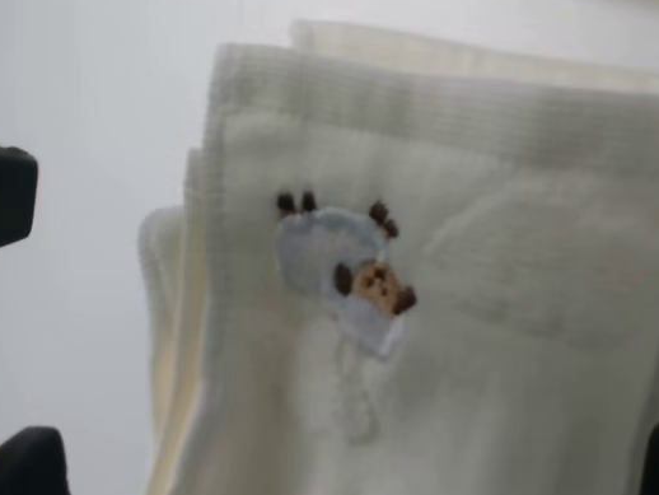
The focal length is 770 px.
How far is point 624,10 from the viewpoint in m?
0.151

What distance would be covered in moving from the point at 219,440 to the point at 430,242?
0.077 meters

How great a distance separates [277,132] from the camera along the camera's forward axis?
0.168 meters

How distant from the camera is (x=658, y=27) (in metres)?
0.146

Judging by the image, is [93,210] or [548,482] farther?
[93,210]

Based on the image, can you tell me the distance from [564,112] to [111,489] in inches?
11.51

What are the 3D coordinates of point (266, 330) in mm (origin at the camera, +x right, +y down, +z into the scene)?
(-15, 19, 181)

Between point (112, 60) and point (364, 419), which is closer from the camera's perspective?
point (364, 419)

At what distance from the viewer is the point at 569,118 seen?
133 millimetres

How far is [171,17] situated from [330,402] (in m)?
0.173

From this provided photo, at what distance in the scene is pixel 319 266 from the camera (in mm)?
170

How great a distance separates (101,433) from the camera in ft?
1.174

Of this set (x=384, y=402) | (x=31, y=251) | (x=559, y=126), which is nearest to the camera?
(x=559, y=126)

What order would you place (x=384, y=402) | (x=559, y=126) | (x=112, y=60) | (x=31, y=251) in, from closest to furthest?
(x=559, y=126), (x=384, y=402), (x=112, y=60), (x=31, y=251)

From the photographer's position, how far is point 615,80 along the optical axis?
156mm

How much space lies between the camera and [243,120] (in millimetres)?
171

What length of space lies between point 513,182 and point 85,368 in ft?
0.918

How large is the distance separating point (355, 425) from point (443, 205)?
0.054 meters

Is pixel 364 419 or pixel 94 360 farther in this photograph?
pixel 94 360

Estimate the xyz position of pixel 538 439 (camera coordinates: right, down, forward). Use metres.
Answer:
(0.040, 0.037, 0.149)

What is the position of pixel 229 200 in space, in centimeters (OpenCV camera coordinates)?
(-2.3, -1.1, 17.6)

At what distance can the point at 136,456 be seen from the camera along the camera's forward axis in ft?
1.089

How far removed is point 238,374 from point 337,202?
0.050 metres
